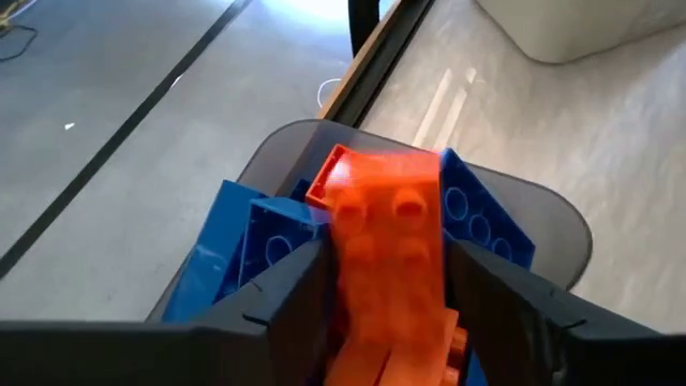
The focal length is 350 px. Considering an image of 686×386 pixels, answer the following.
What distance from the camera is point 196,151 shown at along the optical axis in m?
1.259

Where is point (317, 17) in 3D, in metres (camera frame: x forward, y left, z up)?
(1.530, 0.125, 0.794)

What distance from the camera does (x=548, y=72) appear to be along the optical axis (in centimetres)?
26.6

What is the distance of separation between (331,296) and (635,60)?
30.5 cm

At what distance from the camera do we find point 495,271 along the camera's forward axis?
0.078 metres

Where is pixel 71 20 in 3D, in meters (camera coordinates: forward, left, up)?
(1.732, 1.386, 0.887)

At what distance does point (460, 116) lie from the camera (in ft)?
0.838

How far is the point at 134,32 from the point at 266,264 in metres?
1.971

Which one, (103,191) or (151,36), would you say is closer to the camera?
(103,191)

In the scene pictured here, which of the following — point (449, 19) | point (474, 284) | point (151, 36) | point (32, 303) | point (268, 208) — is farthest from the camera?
point (151, 36)

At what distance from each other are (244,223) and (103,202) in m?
1.342

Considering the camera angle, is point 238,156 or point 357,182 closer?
point 357,182

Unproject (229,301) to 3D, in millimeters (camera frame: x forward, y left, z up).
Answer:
(68, 23, -21)

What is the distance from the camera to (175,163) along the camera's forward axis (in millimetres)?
1244

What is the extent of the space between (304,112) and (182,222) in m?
0.573

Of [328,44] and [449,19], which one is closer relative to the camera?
[449,19]

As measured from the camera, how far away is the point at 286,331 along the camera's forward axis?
2.76 inches

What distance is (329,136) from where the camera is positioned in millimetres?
176

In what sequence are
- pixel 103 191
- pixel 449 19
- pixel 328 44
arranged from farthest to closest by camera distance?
pixel 328 44
pixel 103 191
pixel 449 19

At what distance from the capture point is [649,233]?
0.664 ft

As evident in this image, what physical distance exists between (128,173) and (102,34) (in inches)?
34.97

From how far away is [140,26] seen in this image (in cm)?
165.2

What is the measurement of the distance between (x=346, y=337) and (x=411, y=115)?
0.191 metres
